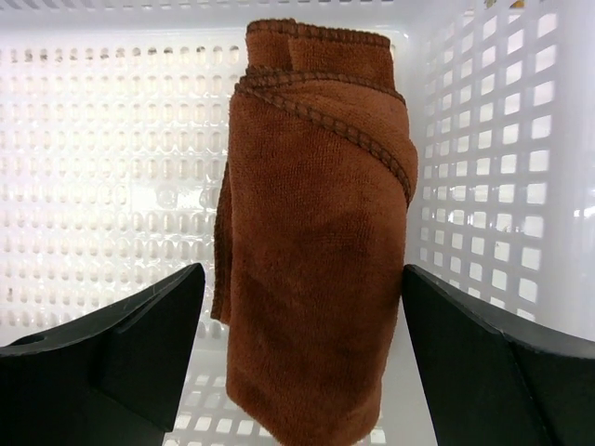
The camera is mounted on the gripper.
| range to the surface at (299, 356) | 14.0 centimeters |
| farther target (the surface at (170, 330), the surface at (270, 176)) | the surface at (270, 176) |
| nearest pick (the surface at (43, 43), the surface at (542, 21)) | the surface at (542, 21) |
| distance from camera to the surface at (277, 263) | 13.9 centimeters |
| the surface at (506, 272) camera range | 12.6 centimeters |
